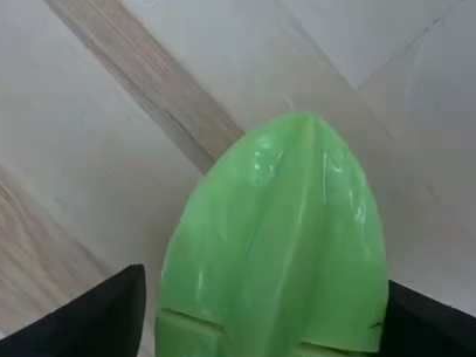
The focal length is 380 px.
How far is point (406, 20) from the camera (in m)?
0.086
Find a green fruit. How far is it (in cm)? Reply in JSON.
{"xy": [275, 259], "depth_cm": 7.7}
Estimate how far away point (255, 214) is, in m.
0.081
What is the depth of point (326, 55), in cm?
9.0
